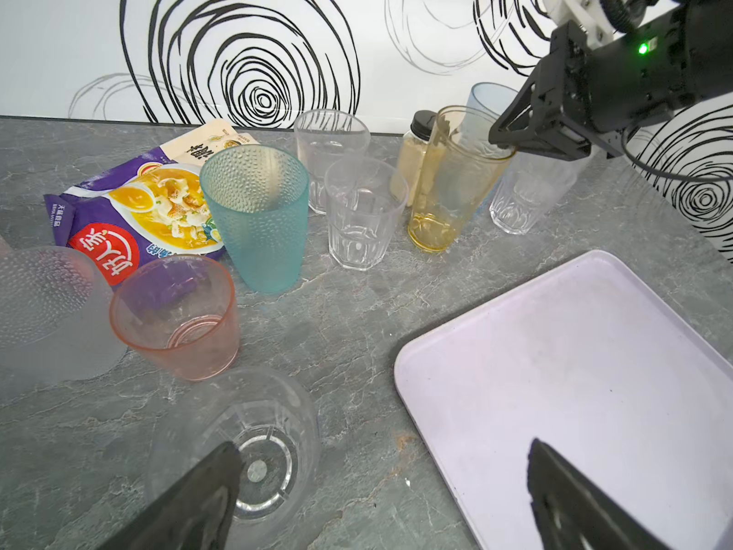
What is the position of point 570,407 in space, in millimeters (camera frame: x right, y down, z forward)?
(203, 123, 293)

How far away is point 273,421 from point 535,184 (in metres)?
0.382

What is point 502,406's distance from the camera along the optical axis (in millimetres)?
285

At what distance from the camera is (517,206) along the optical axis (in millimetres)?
407

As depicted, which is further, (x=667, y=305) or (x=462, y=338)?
(x=667, y=305)

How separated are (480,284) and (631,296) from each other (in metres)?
0.218

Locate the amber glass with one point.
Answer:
(452,190)

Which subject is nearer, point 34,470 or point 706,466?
point 34,470

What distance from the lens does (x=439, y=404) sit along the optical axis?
27.8cm

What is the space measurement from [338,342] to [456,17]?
481 mm

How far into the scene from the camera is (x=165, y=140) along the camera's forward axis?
0.428 meters

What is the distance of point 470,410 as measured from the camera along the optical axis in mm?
279

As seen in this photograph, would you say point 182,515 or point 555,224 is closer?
point 182,515

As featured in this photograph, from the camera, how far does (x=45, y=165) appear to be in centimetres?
37.3

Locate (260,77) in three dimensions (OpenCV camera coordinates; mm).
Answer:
(-155, -274, 471)

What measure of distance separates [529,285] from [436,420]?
0.204 m

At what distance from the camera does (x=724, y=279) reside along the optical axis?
44.9cm

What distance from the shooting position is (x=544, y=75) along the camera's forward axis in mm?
227
